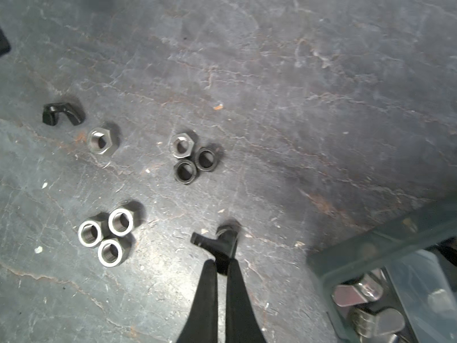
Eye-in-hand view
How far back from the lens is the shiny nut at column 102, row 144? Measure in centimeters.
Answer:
Looks like 19.2 cm.
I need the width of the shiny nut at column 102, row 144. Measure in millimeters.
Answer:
My estimate is 24 mm.
